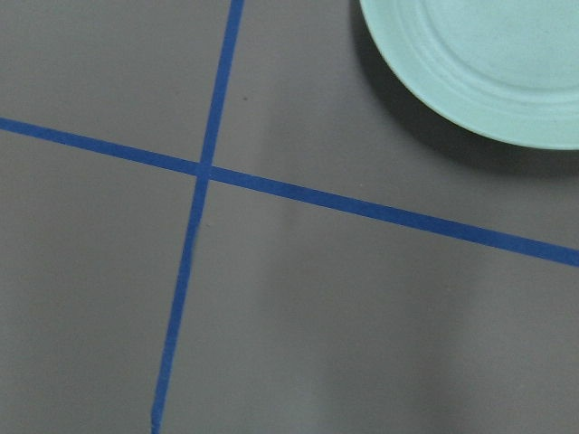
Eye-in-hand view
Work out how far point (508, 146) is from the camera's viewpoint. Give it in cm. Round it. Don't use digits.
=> twenty-six centimetres
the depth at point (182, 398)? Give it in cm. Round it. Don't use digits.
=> thirty-two centimetres
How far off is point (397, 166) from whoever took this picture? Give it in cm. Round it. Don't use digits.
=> twenty-eight centimetres
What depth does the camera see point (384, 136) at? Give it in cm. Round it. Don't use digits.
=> twenty-eight centimetres
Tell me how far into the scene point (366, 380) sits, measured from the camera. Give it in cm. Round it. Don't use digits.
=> twenty-nine centimetres
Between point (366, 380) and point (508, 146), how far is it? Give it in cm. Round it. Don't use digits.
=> eighteen centimetres
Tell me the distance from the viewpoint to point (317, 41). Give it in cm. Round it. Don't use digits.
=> twenty-nine centimetres
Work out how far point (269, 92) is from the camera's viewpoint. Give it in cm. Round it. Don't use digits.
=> thirty centimetres
